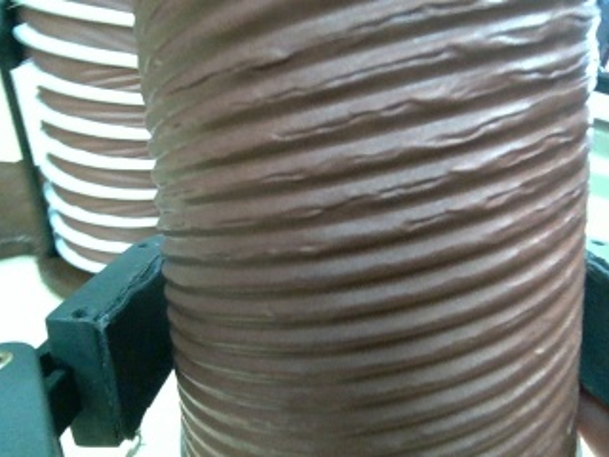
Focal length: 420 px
Question: Tell me if the point at [96, 174] is nearer to the camera than 14 cm. True or false?
Answer: false

Question: camera to the point at [118, 364] distance pls
Give it in centimetres. Digits only.
Answer: 6.7

Question: Can you tell how far the point at [214, 368] is from the camera, in centimetres? Digits only.
Answer: 6.2

Question: How far is the point at [118, 364] from the point at [96, 174], in centimetres? Digits only.
Answer: 13.7

Question: What distance is the point at [86, 395] from the camera at, in centimetres? Digits only.
Answer: 6.7

Question: What's the depth to the point at [465, 309], in centimetres? Digits only.
Answer: 5.2

